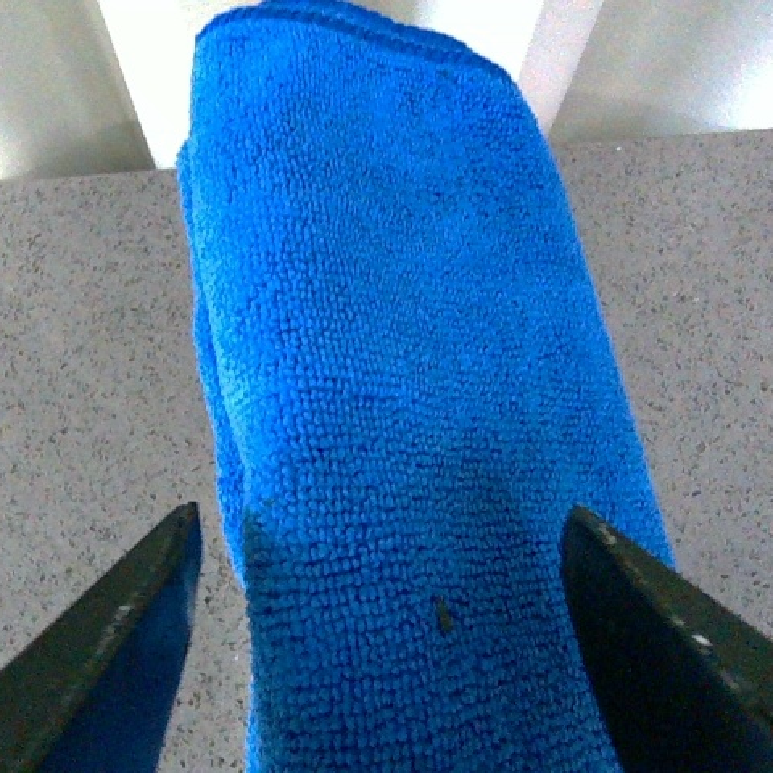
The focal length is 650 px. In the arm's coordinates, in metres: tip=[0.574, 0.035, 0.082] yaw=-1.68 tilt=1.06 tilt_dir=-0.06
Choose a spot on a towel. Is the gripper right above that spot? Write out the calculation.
Towel: pixel (398, 403)
Going straight down, the gripper lands at: (371, 531)
Error right in the image ≈ 0.005 m
Error up in the image ≈ 0.024 m
Image right, in the arm's axes = (cos(yaw), sin(yaw)) = (cos(-1.68), sin(-1.68)) = (-0.109, -0.994)
Image up, in the arm's axes = (-sin(yaw), cos(yaw)) = (0.994, -0.109)
Move = error right × image right + error up × image up = 0.005 × (-0.109, -0.994) + 0.024 × (0.994, -0.109) = (0.023, -0.008) m
Goal = tip + move = (0.574, 0.035) + (0.023, -0.008) = (0.597, 0.027) m
Distance to move = √(0.023² + (-0.008)²) = 0.024 m
Lined up (within 0.02 m)? 0.024 ≥ 0.02, so no
